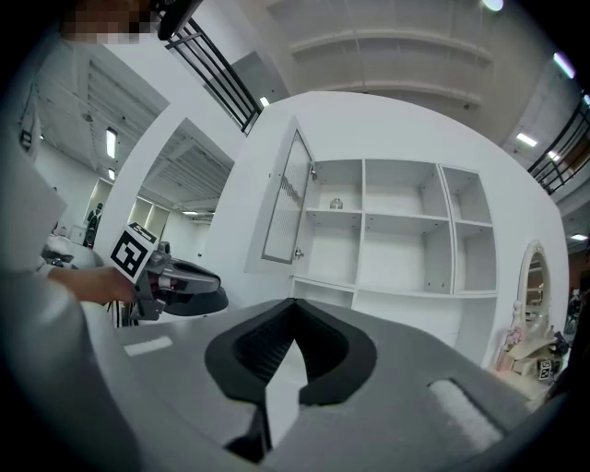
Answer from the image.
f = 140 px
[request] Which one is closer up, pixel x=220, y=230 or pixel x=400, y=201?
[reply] pixel x=400, y=201
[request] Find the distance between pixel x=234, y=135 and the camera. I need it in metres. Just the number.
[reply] 1.41
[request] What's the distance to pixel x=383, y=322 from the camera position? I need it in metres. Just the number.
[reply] 0.06
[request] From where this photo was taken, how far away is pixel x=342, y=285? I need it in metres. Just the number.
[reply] 0.51
